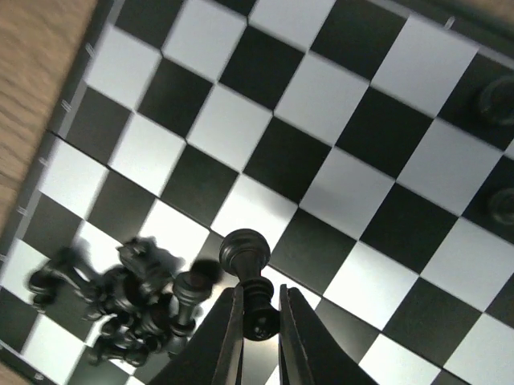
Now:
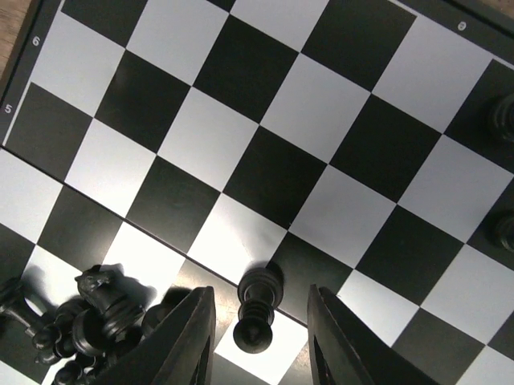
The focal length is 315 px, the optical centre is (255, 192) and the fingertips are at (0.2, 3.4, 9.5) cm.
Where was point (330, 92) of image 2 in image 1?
[333, 85]
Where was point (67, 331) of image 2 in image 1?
[110, 293]
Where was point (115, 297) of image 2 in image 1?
[149, 264]
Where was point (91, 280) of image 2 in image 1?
[130, 250]
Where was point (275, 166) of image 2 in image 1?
[287, 149]
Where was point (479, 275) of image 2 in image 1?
[474, 246]
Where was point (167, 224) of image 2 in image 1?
[194, 201]
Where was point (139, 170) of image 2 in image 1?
[171, 155]
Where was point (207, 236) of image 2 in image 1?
[228, 211]
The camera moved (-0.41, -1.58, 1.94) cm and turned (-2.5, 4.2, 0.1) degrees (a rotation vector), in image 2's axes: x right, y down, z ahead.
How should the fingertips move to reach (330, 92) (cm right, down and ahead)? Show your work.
Match in image 1: (333, 85)
Lens distortion: small
With the camera's turn undone = (333, 85) rotated by (2.5, -4.2, -0.1) degrees = (310, 71)
Parallax in y = 71 − 92 = -21 px
Pixels from centre = 71 − 192 = -121 px
Depth = (focal length × move down − pixels from centre × move ahead) / parallax = (315 × (-1.58) − (-121) × 1.94) / (-21) = (-497.7 − (-234.74)) / (-21) = -262.96 / (-21) = 12.5 cm
Right of the camera = (x − centre x) × depth / focal length = (330 − 255) × 12.5 / 315 = 3.0 cm
Down from the camera = (y − centre y) × depth / focal length = (92 − 192) × 12.5 / 315 = -4.0 cm
Offset = (right, down, depth) − fingertips = (3.0, -4.0, 12.5) − (0.2, 3.4, 9.5) = (2.8, -7.4, 3.0) cm
Would the fingertips close on that exact spot? no
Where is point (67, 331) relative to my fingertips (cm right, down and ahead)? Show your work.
Match in image 1: (110, 293)
Lens distortion: small
With the camera's turn undone = (110, 293) rotated by (2.5, -4.2, -0.1) degrees = (83, 282)
Parallax in y = 282 − 331 = -49 px
Pixels from centre = 282 − 192 = 90 px
Depth = (focal length × move down − pixels from centre × move ahead) / parallax = (315 × (-1.58) − 90 × 1.94) / (-49) = (-497.7 − 174.6) / (-49) = -672.3 / (-49) = 13.7 cm
Right of the camera ≈ -8.3 cm
Down from the camera ≈ 6.2 cm
Offset = (right, down, depth) − fingertips = (-8.3, 6.2, 13.7) − (0.2, 3.4, 9.5) = (-8.5, 2.8, 4.2) cm
Would the fingertips close on that exact spot? no
